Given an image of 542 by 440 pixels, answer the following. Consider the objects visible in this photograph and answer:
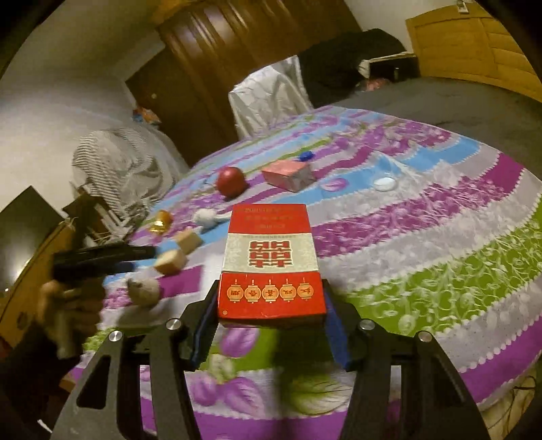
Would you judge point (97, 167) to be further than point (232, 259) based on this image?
Yes

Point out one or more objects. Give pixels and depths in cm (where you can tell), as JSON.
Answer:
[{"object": "striped bedspread", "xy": [423, 237], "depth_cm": 16.4}, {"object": "clear round lid", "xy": [385, 183]}, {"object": "small blue scrap", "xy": [306, 156], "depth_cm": 45.6}, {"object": "white bag", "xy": [271, 99], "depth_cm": 133.1}]

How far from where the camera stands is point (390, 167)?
275 millimetres

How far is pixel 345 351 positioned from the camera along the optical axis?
0.06 metres

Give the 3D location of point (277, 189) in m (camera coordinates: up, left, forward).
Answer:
(0.083, -0.014, 0.403)

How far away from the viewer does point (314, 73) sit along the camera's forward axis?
131.5cm

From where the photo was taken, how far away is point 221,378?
13.5 centimetres

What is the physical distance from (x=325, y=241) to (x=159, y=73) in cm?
294.0

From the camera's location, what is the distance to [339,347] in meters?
0.07

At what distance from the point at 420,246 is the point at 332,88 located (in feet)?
5.29

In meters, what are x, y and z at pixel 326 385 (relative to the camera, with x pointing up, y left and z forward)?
(-0.102, -0.037, 0.108)

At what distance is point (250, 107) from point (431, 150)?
1.44 m

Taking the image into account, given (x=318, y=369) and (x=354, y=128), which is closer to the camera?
(x=318, y=369)

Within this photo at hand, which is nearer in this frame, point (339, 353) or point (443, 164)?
point (339, 353)

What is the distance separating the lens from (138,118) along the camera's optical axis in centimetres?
191.2

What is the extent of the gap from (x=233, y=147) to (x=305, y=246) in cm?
108.3

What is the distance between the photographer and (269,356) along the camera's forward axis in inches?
5.44

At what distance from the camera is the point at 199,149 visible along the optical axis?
2405mm
